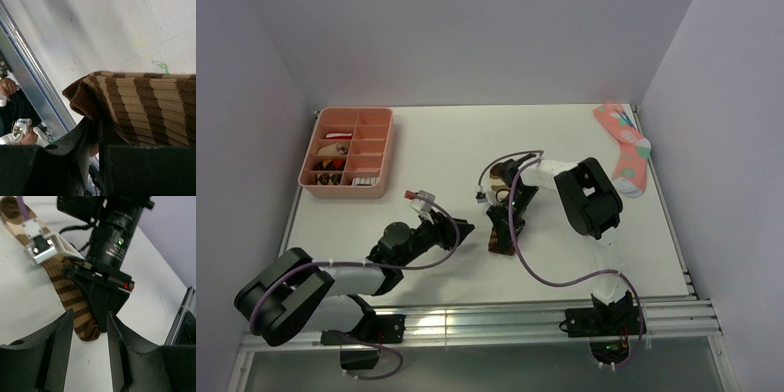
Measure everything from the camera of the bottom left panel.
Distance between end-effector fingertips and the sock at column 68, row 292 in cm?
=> about 14.1 cm
